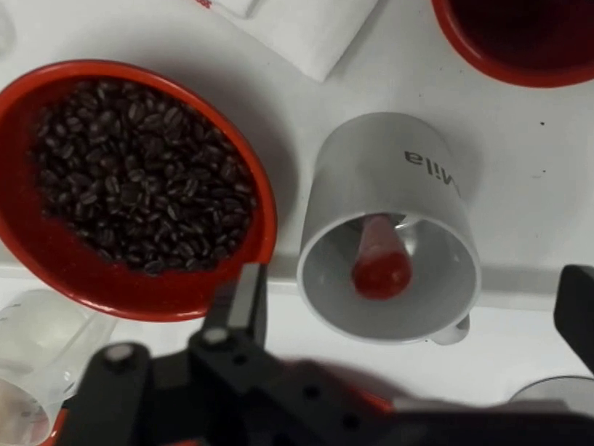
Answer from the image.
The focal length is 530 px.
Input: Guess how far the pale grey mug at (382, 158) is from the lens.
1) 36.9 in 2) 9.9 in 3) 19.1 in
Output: 2) 9.9 in
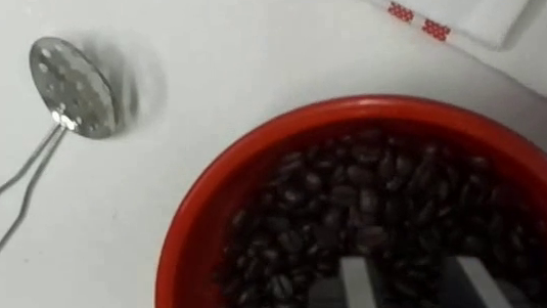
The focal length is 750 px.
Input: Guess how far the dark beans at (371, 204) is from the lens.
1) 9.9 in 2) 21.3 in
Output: 1) 9.9 in
